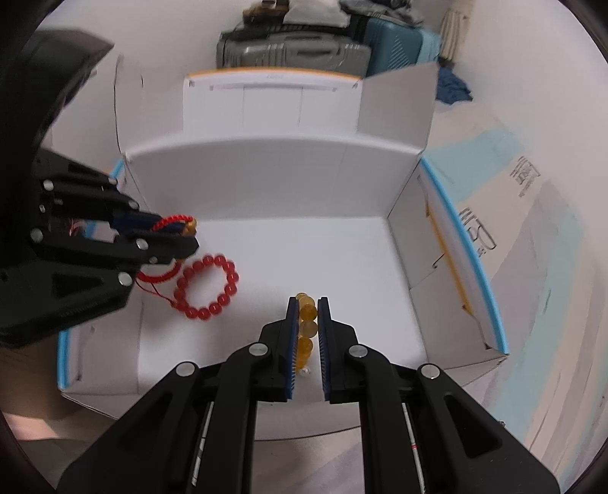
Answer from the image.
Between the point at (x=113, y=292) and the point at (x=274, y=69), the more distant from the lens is the point at (x=274, y=69).
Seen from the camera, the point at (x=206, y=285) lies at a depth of 23.5 cm.
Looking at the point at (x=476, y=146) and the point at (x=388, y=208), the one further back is the point at (x=476, y=146).
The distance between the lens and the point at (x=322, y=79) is 35.1 cm.
